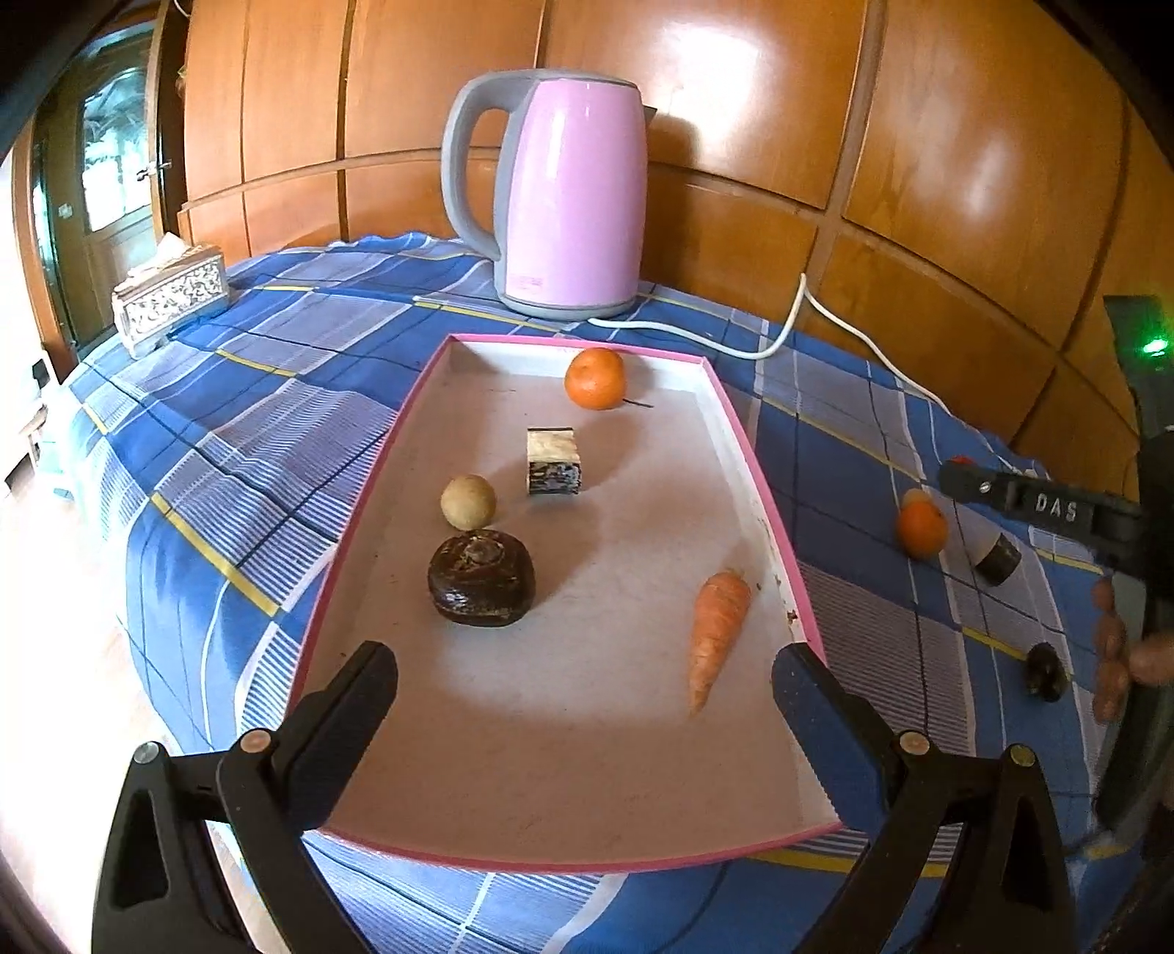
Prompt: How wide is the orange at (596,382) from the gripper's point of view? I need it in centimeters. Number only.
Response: 3.7

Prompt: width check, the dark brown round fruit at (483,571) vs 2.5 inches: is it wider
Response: no

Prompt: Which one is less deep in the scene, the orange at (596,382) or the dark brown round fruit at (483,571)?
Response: dark brown round fruit

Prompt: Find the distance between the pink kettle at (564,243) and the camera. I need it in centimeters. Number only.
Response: 33.4

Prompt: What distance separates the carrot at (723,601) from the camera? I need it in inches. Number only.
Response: 6.7

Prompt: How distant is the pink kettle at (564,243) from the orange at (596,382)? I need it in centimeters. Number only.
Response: 16.9

